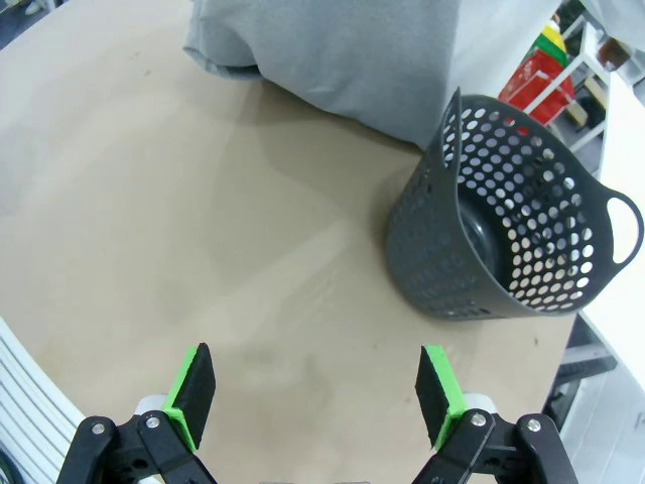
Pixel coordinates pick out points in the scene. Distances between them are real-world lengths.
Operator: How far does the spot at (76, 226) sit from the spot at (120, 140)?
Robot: 0.14 metres
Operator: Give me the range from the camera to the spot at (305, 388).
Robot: 0.41 metres
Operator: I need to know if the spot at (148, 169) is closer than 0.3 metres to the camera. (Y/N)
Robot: N
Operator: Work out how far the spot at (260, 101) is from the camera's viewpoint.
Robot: 0.51 metres
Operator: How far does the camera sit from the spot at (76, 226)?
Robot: 0.40 metres
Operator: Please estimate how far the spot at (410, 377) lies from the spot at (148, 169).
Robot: 0.44 metres
